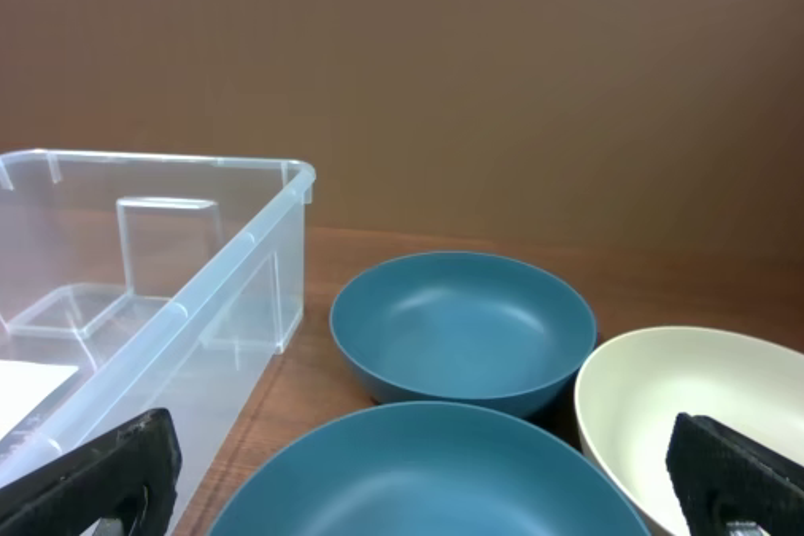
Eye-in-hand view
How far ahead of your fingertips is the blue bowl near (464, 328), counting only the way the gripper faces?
314 millimeters
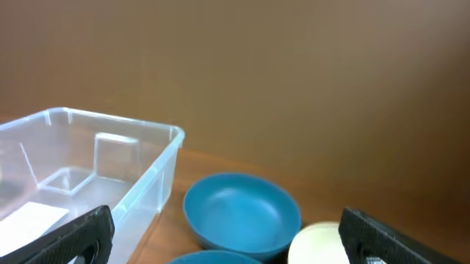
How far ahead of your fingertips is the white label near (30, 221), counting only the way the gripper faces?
203 millimeters
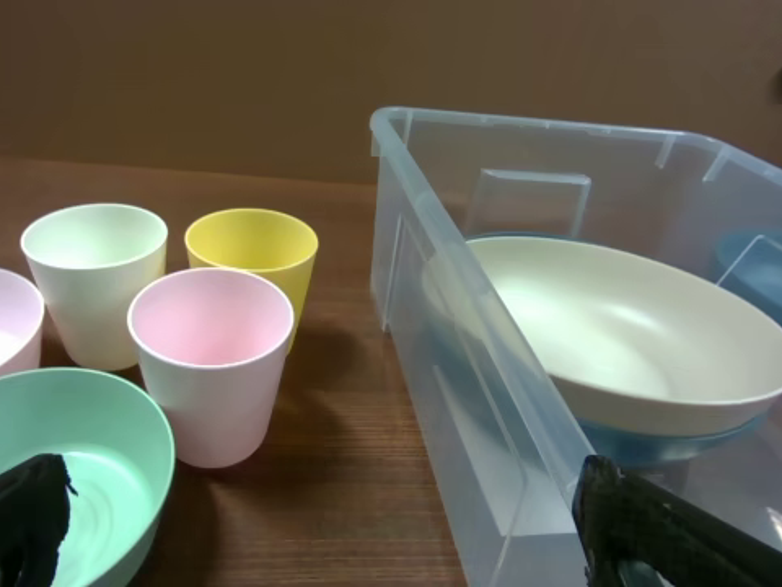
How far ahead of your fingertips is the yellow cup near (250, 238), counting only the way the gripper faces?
250 millimeters
